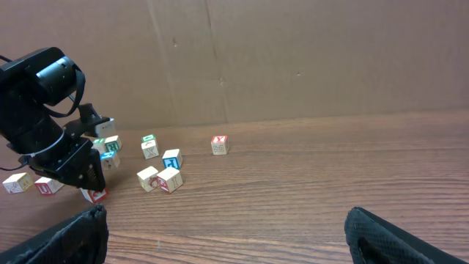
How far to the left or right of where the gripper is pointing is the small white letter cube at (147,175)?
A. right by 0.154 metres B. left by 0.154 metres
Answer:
B.
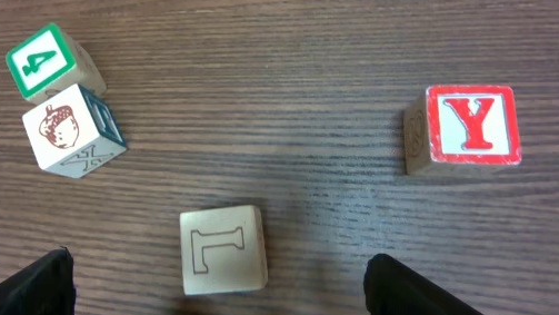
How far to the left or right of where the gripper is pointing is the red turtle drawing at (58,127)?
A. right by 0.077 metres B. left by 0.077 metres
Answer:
B.
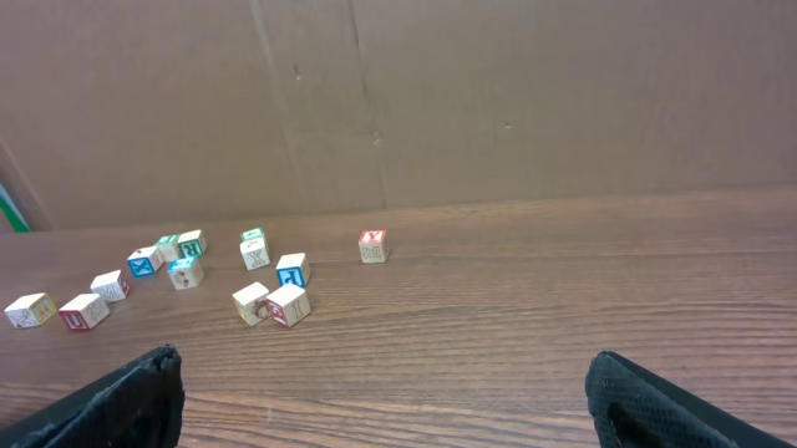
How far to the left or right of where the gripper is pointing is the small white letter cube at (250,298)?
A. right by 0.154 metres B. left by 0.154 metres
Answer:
B.
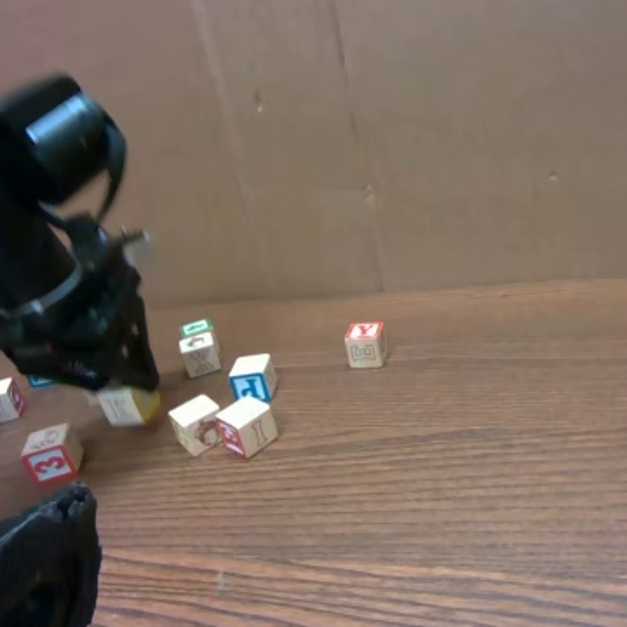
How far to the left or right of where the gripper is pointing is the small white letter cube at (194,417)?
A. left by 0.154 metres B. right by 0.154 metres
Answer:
A.
